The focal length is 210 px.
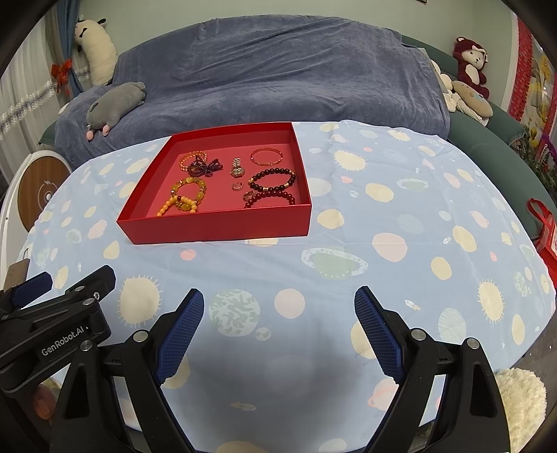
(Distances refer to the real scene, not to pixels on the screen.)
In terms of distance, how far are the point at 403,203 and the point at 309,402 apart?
29.2 cm

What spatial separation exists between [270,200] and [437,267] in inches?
9.48

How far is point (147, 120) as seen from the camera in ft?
2.549

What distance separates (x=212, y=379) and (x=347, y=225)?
22.9 cm

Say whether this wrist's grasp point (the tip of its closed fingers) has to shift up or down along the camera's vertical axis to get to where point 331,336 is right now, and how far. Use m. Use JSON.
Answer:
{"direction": "down", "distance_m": 0.057}

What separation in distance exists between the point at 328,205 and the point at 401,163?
0.217 meters

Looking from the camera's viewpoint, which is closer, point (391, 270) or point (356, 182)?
point (391, 270)

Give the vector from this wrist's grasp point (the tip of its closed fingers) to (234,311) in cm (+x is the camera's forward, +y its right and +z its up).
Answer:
(6.9, -4.5, -3.8)

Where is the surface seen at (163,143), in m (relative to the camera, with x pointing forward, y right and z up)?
(0.457, -0.295, 0.232)

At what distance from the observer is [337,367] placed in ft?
0.526

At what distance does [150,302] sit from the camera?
0.201 meters

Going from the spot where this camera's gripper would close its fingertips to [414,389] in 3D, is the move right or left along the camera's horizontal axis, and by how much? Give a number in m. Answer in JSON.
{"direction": "right", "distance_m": 0.038}

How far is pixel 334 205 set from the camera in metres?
0.288

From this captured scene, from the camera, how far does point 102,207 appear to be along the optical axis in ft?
1.016

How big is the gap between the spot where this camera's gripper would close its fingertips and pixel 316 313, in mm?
84

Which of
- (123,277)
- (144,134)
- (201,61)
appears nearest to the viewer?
(123,277)

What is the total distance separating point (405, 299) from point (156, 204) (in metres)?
0.366

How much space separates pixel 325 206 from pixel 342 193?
0.042m

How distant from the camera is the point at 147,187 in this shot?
28.9 cm

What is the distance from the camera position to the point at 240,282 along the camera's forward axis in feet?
0.716

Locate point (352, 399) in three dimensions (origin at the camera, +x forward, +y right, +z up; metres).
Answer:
(0.139, 0.063, -0.142)

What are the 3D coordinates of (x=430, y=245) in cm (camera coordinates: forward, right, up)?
(23.8, 20.2, -1.4)

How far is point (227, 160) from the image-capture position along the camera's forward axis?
0.369 metres

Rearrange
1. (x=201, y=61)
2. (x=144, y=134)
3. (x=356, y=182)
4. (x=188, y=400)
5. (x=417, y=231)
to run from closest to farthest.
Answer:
(x=188, y=400)
(x=417, y=231)
(x=356, y=182)
(x=144, y=134)
(x=201, y=61)

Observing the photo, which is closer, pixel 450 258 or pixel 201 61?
pixel 450 258

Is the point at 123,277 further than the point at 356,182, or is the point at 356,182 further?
the point at 356,182

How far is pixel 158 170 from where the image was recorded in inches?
12.63
